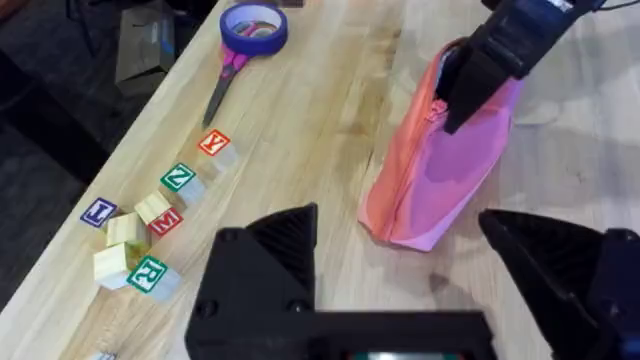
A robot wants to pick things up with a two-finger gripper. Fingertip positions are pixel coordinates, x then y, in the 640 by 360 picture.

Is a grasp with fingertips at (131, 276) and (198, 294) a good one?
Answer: No

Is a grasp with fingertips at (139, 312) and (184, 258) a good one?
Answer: Yes

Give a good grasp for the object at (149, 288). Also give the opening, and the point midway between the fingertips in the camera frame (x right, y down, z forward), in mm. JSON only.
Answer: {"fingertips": [[141, 303], [175, 261]], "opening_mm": 47, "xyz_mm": [-153, 94, 351]}

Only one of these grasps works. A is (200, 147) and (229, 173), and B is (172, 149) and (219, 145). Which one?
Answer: A

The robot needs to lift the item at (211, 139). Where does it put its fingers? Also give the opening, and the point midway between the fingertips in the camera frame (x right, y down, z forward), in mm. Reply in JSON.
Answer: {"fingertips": [[200, 170], [238, 141]], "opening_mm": 56, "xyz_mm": [-114, -33, 428]}

